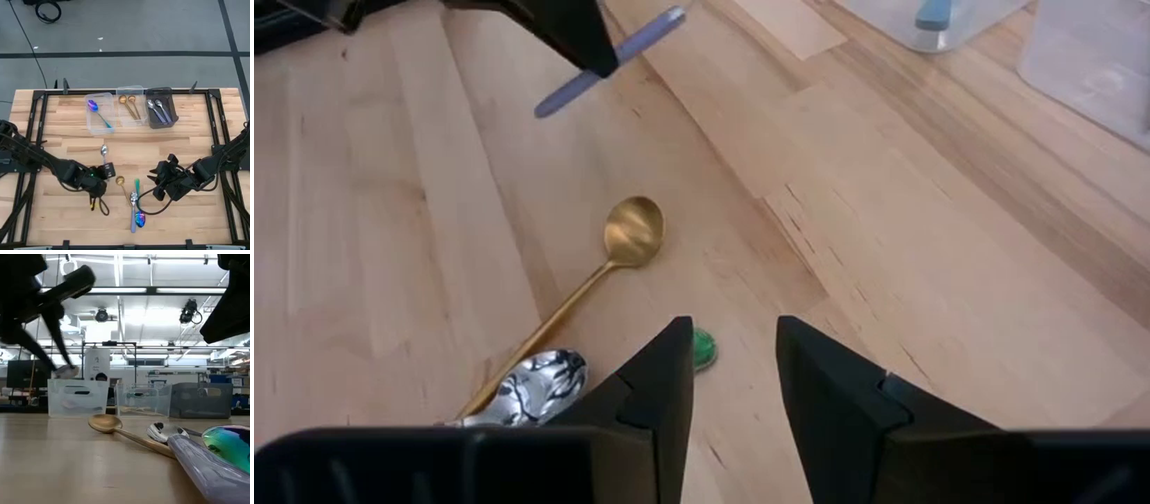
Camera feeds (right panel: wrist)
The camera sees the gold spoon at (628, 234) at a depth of 0.250 metres.
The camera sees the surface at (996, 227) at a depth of 0.241 metres.
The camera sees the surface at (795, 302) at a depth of 0.233 metres.
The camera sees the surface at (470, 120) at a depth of 0.338 metres.
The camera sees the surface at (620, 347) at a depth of 0.231 metres.
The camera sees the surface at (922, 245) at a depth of 0.241 metres.
